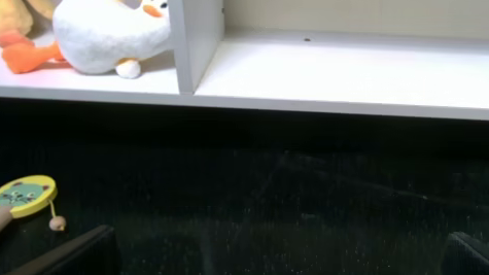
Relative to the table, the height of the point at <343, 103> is 90mm.
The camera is 239mm above the table.
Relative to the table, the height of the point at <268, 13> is 115mm.
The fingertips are 158mm off the table.
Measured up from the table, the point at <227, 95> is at 92mm.
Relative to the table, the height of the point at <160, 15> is 151mm.
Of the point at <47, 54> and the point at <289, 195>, the point at <289, 195> is lower.
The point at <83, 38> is 133mm above the table.
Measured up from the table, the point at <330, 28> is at 97mm.
